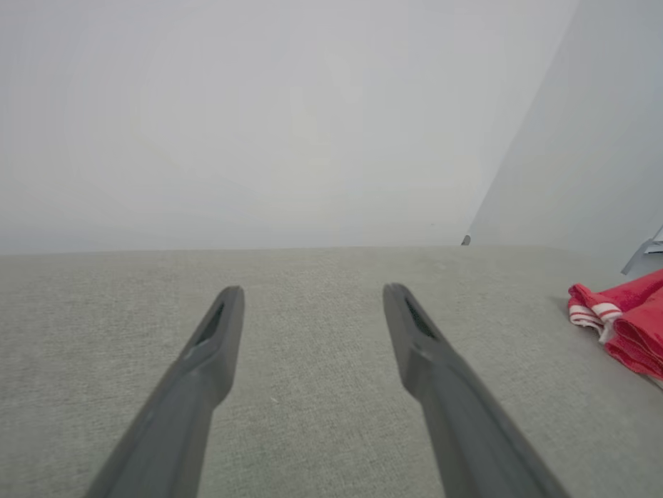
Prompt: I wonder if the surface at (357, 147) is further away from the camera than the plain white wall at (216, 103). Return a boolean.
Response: True

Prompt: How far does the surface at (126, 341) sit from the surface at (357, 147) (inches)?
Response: About 14.2 inches, straight-line.

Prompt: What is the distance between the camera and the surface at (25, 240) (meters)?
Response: Looks like 0.343 meters.

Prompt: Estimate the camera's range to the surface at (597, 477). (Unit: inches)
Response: 7.3 inches, roughly.

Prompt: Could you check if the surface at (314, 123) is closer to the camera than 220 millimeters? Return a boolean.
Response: False

